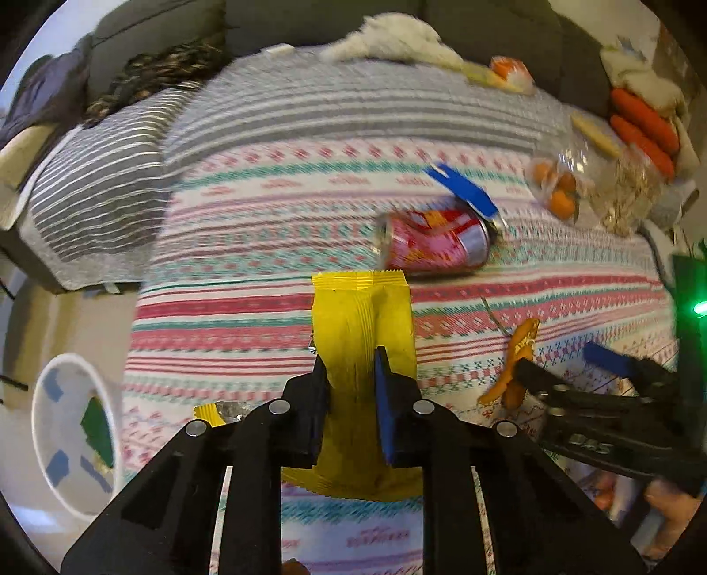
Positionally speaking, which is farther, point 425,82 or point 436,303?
point 425,82

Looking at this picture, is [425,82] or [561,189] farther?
[425,82]

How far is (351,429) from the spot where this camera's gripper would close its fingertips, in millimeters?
36

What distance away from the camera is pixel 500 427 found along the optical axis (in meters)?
0.066

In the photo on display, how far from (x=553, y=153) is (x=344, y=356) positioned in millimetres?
339

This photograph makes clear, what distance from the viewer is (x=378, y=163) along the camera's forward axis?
0.282m

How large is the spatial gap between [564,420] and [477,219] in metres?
0.153

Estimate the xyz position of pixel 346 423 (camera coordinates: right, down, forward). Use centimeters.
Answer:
(-0.3, 5.6, 10.4)

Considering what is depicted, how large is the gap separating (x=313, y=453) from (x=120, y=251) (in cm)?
57.6

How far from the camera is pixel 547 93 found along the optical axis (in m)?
0.538

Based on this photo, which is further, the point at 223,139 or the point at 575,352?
the point at 223,139

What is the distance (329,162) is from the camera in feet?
0.912

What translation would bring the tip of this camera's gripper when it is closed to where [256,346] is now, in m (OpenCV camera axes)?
(-0.068, 0.006, 0.050)

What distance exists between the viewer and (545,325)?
0.649ft

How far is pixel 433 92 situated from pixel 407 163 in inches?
6.05

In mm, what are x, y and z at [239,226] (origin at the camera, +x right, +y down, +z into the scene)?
(-106, -58, 233)

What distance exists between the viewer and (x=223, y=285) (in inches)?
7.96

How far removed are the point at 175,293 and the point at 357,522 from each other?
221 mm

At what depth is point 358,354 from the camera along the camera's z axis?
0.117 m

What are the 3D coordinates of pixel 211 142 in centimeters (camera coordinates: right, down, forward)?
(-19.0, -19.6, 29.0)

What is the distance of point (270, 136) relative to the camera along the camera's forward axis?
0.980 ft

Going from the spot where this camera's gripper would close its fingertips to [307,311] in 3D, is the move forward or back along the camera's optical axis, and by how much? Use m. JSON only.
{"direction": "forward", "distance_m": 0.065}

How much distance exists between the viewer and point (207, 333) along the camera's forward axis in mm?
182

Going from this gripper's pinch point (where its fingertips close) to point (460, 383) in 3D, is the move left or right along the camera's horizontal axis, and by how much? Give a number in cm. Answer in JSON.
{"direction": "right", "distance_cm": 7.5}

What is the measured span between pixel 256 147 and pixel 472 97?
0.326 metres

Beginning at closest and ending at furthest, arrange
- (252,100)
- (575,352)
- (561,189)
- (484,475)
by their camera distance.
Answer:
(484,475) < (575,352) < (561,189) < (252,100)

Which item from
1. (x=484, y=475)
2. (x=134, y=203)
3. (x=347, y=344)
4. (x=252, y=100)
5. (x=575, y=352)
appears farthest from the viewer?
(x=134, y=203)
